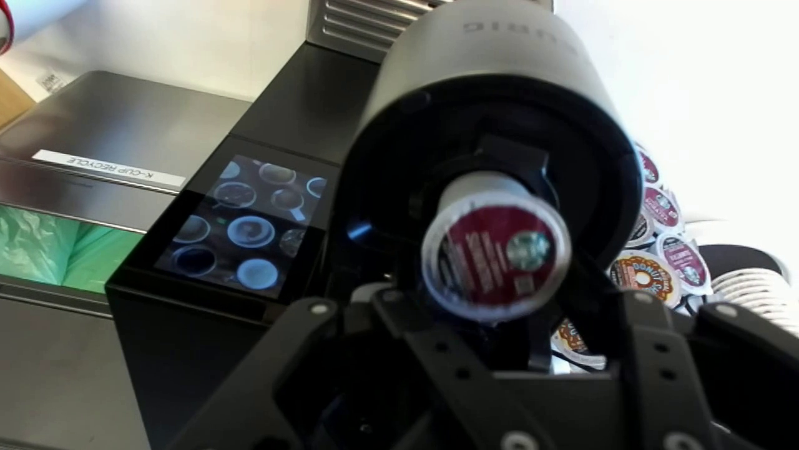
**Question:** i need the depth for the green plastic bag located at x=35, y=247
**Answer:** 411 mm

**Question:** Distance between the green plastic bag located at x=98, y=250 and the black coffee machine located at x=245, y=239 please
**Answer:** 302 mm

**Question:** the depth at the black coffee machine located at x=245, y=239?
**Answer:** 227 mm

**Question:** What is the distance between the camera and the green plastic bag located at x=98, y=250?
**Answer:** 439 mm

